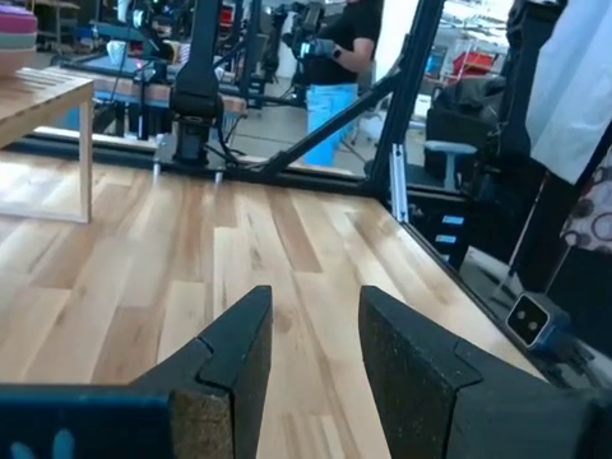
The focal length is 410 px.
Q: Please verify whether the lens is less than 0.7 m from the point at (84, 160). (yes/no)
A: yes
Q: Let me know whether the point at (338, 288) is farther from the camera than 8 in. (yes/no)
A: yes
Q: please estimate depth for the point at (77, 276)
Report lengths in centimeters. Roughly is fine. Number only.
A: 39
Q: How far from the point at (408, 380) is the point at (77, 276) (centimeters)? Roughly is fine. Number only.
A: 40
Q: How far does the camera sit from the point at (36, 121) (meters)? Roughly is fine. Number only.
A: 0.30
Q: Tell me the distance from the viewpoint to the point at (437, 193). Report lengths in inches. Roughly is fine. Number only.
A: 35
